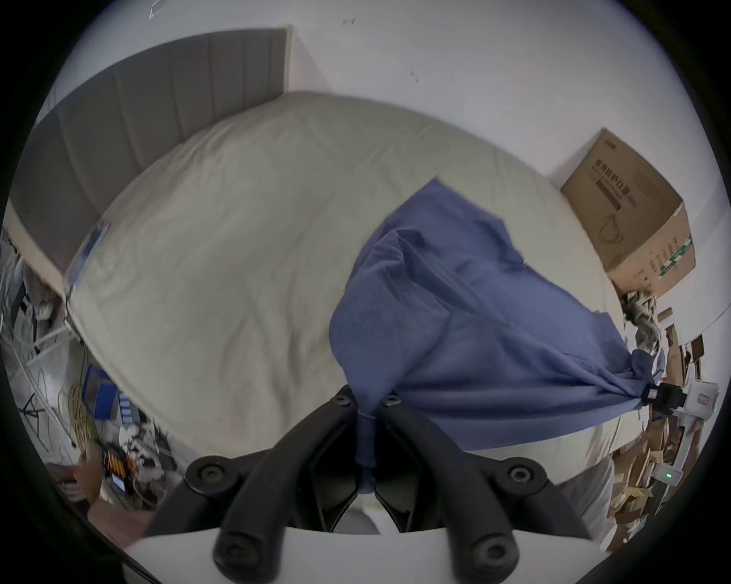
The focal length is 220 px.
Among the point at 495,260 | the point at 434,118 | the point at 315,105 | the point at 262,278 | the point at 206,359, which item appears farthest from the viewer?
the point at 434,118

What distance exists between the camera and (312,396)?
0.564ft

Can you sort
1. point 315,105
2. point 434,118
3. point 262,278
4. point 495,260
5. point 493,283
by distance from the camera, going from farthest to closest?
point 434,118
point 315,105
point 495,260
point 493,283
point 262,278

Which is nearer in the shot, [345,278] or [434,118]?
[345,278]

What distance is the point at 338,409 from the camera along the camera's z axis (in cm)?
8.0

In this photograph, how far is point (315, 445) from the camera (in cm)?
5.8

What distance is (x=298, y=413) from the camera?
6.40 inches

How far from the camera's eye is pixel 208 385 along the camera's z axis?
0.155 meters

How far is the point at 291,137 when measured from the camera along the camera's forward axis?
15.64 inches

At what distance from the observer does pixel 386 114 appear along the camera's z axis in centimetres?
60.1

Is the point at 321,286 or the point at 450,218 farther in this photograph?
the point at 450,218

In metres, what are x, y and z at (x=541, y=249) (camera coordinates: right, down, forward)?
(0.386, -0.094, 0.366)

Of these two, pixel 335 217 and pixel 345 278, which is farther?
pixel 335 217

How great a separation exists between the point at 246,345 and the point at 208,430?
0.094 metres

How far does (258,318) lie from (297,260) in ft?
0.263

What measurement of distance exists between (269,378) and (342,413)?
4.96 inches

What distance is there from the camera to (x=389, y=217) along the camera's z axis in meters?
0.296

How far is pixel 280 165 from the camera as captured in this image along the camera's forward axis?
33.0 cm

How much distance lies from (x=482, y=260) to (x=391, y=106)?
87.2 centimetres

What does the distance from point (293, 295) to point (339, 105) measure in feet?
2.605

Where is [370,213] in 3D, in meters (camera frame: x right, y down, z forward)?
(0.007, -0.114, 0.299)

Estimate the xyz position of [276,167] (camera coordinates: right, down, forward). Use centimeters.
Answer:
(-16.1, -22.5, 32.4)

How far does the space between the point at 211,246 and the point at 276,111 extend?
1.984ft
